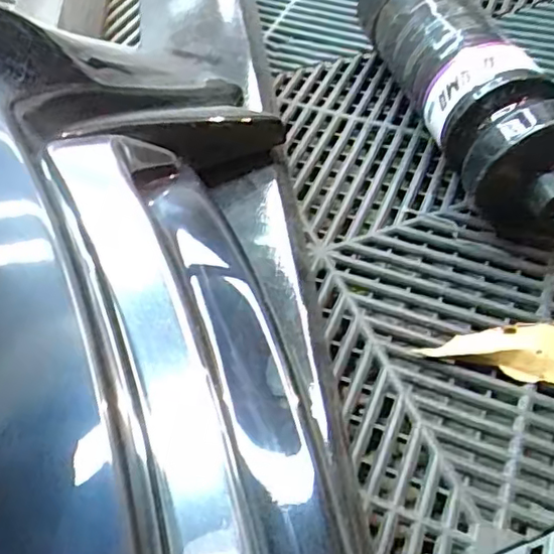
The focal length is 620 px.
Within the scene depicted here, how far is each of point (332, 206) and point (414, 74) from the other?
113 mm

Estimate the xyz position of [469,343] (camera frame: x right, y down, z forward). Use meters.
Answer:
(0.110, 0.038, 0.354)

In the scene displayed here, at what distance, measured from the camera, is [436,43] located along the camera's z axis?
422 mm

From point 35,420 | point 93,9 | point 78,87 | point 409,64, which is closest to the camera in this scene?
point 35,420

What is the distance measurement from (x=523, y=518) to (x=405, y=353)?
10.1 cm

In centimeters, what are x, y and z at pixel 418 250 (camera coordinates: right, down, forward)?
(9.2, -1.7, 40.3)

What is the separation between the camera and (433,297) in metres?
0.384

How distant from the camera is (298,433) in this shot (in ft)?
0.798

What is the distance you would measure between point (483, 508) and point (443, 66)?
27.4 cm

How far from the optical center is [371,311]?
0.376m

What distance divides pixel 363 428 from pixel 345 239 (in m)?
0.132

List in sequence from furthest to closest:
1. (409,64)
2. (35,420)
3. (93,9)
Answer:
(93,9), (409,64), (35,420)

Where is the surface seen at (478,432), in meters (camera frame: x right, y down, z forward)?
(0.107, 0.082, 0.330)

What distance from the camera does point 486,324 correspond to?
0.368 meters

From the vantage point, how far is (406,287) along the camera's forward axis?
38.7 cm

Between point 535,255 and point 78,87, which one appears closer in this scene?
point 78,87

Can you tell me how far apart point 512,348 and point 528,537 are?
0.099 metres

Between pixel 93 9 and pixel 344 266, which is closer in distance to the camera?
pixel 344 266

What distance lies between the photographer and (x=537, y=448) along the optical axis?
0.325 m

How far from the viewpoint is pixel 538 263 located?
0.394 metres

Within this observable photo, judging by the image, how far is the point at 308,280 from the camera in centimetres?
38.7

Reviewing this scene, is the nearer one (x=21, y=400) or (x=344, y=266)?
(x=21, y=400)
